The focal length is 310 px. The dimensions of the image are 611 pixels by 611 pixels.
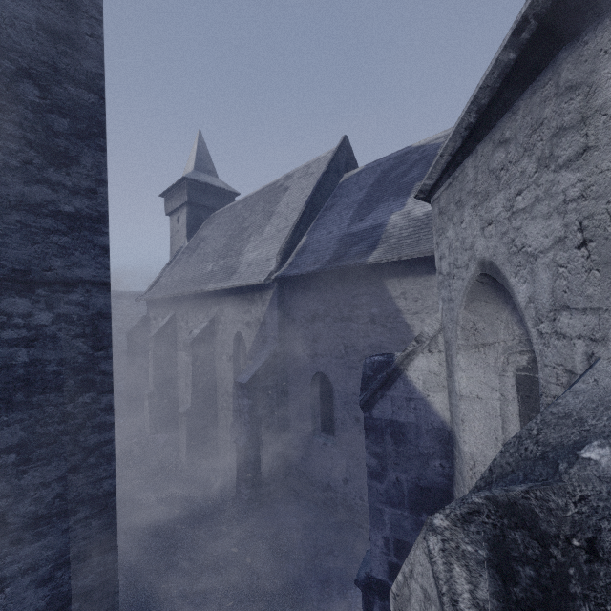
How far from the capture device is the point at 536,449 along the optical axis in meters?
1.32

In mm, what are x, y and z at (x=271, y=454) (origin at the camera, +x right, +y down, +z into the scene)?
(-1108, 4883, 9984)

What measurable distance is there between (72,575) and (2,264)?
3.29 m

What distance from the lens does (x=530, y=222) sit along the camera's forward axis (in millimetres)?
1974

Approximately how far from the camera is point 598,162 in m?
1.52

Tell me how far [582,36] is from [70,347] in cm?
466

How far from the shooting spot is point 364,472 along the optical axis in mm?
8281

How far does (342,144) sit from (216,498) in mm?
14222

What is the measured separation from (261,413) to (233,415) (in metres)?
3.15

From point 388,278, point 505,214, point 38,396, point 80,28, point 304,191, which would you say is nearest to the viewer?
point 505,214

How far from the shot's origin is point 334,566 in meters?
7.30

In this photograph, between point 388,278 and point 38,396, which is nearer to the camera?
point 38,396

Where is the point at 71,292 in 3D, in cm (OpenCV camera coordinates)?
(-252, -14, 329)

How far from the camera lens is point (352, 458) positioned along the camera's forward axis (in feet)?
28.0

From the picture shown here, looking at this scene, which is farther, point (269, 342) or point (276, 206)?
point (276, 206)

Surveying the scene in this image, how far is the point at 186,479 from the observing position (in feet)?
36.3

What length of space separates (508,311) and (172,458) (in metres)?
14.3

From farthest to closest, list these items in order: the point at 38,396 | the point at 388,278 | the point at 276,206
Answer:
the point at 276,206 → the point at 388,278 → the point at 38,396

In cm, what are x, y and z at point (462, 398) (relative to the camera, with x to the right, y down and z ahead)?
(166, 98, 323)

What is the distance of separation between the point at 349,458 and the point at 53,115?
9.20 meters

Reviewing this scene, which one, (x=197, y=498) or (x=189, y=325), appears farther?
(x=189, y=325)

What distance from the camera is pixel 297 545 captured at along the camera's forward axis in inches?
315

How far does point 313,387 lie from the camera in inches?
387
